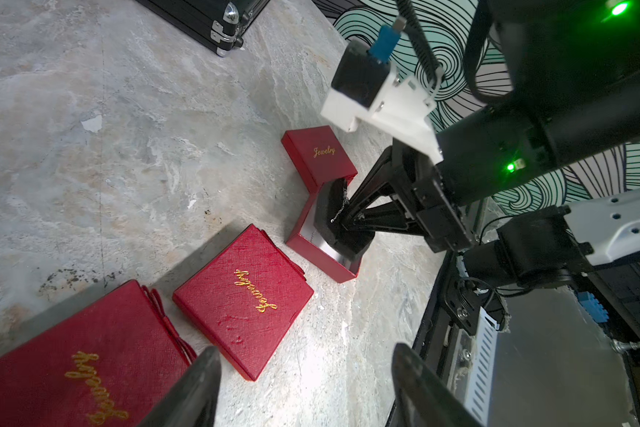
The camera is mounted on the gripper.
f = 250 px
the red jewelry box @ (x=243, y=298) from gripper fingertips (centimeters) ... 11.6
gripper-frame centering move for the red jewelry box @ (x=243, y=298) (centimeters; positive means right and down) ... [-5.0, 5.9]
